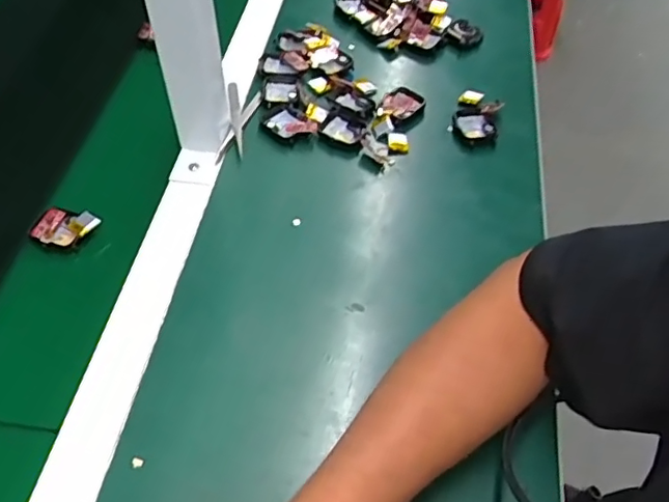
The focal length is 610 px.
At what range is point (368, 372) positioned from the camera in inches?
17.66

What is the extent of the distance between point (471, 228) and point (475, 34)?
10.56 inches

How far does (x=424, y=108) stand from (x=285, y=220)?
0.621ft

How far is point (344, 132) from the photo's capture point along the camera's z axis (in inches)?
22.99

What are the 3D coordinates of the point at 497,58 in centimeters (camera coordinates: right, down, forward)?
(16.8, -19.8, 63.3)

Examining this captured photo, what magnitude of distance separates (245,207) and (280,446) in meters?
0.210

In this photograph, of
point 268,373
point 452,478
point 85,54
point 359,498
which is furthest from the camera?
point 85,54

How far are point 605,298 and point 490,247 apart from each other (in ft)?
0.559

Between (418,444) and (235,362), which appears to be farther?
(235,362)

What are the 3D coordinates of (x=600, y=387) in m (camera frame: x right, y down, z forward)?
(0.149, 0.076, 0.344)

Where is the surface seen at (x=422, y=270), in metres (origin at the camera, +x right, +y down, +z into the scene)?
(0.072, 0.016, 0.502)

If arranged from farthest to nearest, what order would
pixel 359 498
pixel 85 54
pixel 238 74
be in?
pixel 238 74, pixel 85 54, pixel 359 498

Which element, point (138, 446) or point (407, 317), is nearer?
point (138, 446)

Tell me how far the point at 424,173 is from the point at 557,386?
233mm

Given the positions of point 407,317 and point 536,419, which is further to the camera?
point 407,317

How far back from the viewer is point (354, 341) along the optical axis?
0.462m

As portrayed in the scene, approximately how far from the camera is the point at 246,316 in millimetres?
470

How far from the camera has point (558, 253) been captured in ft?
1.264

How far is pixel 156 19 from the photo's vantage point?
47.1 centimetres

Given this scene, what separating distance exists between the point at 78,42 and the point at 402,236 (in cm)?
36.6

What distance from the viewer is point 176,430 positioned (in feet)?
1.377

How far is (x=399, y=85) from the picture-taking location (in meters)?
0.620

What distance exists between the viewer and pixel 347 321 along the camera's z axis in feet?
1.551
